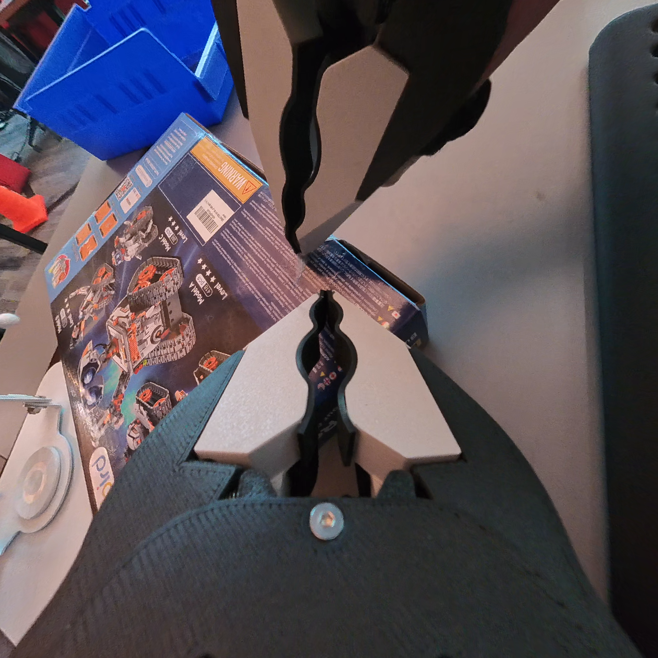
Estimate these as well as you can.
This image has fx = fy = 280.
> Find the depth of the pale grey table seen at (498, 249).
(A) 0.345 m
(B) 0.178 m
(C) 0.092 m
(B)
> I need to know which of the blue plastic bin seen at (117, 82) and the dark grey perforated slab seen at (626, 285) is farther from the camera.
(A) the blue plastic bin
(B) the dark grey perforated slab
(A)
> In three-dimensional space, how far apart are the blue plastic bin seen at (117, 82) and the dark grey perforated slab seen at (626, 285)?
(A) 0.351 m
(B) 0.502 m
(B)
> Between the spot at (339, 296) and the round metal disc seen at (36, 480), which is at greater depth?
(A) the round metal disc seen at (36, 480)
(B) the spot at (339, 296)
(A)
> the depth at the spot at (420, 94)?
(A) 0.072 m
(B) 0.045 m
(A)
> ok so the spot at (163, 241) and the spot at (222, 515), which one is further away from the camera in this shot
(A) the spot at (222, 515)
(B) the spot at (163, 241)
(B)
> Give the depth of the spot at (604, 427) relative to the camera.
(A) 0.131 m
(B) 0.080 m
(A)
